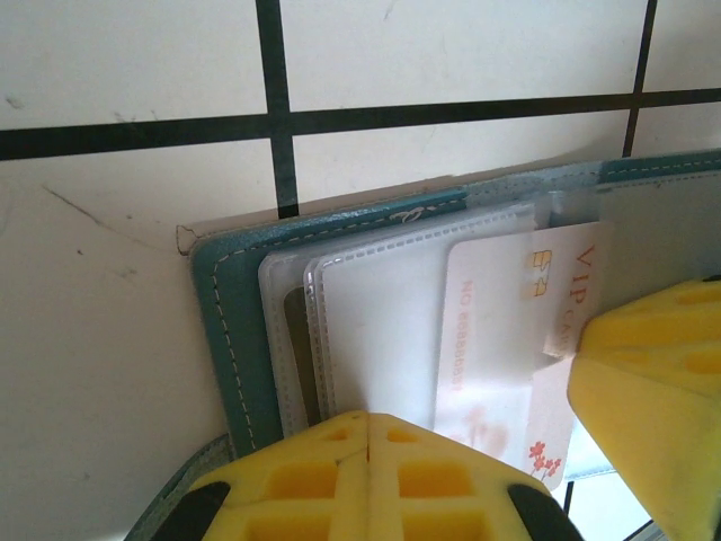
more distant of the point at (694, 493) / the point at (455, 422) = point at (455, 422)
dist the card holder at (231, 327) to the point at (167, 301) (cm) = 1
the card holder at (231, 327) observed depth (cm) = 8
depth at the point at (318, 131) (cm) = 8
